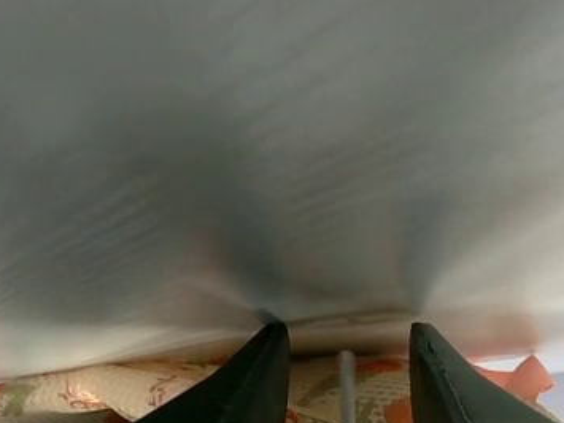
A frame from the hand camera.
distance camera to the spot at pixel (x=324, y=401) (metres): 0.150
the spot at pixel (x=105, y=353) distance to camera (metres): 0.174
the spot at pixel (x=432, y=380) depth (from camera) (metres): 0.098
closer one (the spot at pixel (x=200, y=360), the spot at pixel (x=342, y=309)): spot at pixel (x=342, y=309)
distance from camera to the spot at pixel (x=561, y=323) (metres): 0.188
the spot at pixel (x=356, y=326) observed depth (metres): 0.151
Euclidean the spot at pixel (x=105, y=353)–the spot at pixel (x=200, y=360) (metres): 0.029
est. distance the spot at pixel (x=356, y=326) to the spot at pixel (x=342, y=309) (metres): 0.020
